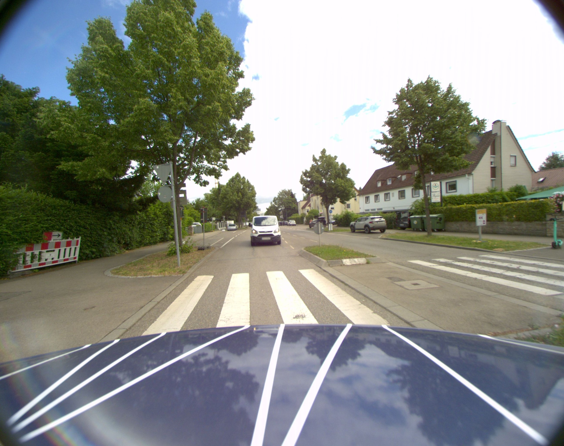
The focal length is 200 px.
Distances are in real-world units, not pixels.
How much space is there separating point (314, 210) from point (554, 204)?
141 ft

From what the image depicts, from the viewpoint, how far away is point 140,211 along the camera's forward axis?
431 inches

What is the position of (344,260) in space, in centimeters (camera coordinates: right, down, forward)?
(213, 122, 687)

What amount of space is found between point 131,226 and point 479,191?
114 ft

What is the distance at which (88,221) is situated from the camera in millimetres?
8642

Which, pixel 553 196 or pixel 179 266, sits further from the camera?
pixel 553 196

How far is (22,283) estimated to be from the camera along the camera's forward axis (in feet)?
19.5

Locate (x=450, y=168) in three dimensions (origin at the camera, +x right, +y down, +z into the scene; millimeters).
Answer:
(9489, -3186, 11201)

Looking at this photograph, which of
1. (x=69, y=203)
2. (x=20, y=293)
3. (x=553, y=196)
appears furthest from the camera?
(x=553, y=196)

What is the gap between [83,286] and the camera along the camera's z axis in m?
5.51

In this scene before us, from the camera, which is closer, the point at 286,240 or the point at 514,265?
the point at 514,265

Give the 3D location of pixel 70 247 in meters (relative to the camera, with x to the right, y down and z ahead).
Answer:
(-8.34, 0.87, 7.75)

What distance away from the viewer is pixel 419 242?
37.9 feet

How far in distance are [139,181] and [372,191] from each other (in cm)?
3839

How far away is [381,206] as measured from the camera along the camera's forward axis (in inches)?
1462

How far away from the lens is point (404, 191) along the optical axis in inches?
1274

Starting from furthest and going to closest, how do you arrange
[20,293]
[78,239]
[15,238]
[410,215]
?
[410,215] > [78,239] > [15,238] > [20,293]

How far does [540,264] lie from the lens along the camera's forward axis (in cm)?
626

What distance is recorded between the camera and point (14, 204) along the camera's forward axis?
19.8ft

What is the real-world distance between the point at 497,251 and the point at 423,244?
288cm

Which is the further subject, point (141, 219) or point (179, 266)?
point (141, 219)

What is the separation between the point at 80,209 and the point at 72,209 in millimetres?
230

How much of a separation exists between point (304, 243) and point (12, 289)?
12.0 metres
